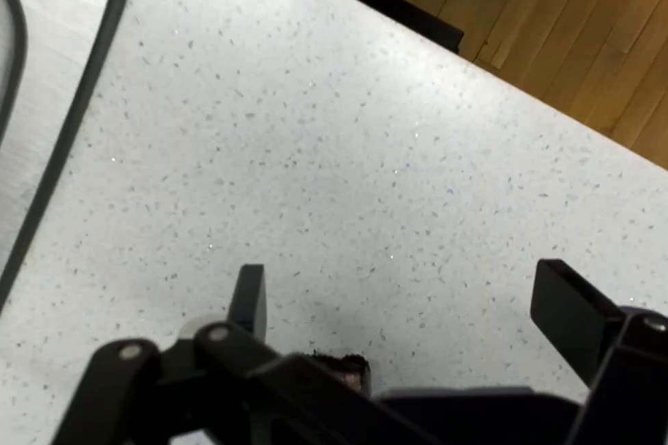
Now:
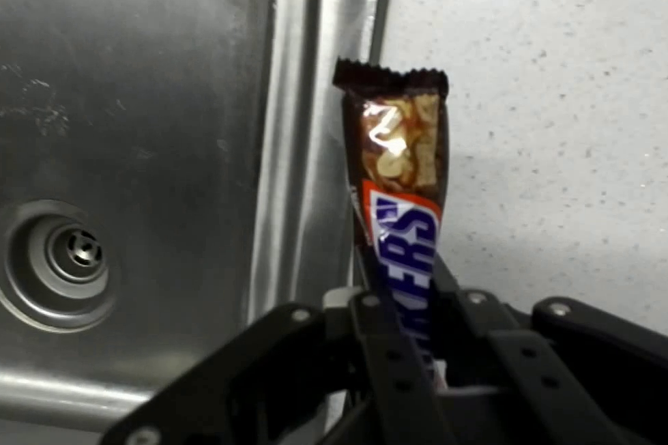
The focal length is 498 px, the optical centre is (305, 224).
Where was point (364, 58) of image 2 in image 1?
[16, 228]
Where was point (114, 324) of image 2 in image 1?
out of view
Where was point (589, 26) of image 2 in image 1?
[214, 267]
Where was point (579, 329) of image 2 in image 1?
on the gripper
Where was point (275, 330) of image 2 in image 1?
on the gripper
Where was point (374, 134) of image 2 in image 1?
out of view
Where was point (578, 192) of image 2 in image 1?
hidden
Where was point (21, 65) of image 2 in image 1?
out of view
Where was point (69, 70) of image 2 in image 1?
out of view
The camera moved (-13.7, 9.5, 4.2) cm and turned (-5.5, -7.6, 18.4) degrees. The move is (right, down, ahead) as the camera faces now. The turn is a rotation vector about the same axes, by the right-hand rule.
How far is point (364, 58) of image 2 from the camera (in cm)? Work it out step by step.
Match in image 1: (16, 228)
Lens distortion: small
Without the rotation = (16, 228) rotated by (5.5, 7.6, -18.4) degrees = (106, 257)
Disparity in x = 106 − 364 = -258 px
Pixels from centre = 106 − 305 = -199 px
Depth = (focal length × move right − pixels from centre × move ahead) / disparity = (498 × (-13.7) − (-199) × 4.2) / (-258) = (-6822.6 − (-835.8)) / (-258) = -5986.8 / (-258) = 23.2 cm
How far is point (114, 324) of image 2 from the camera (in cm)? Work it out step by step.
Match in image 1: out of view, so can't triangulate
Estimated depth ≈ 42.6 cm
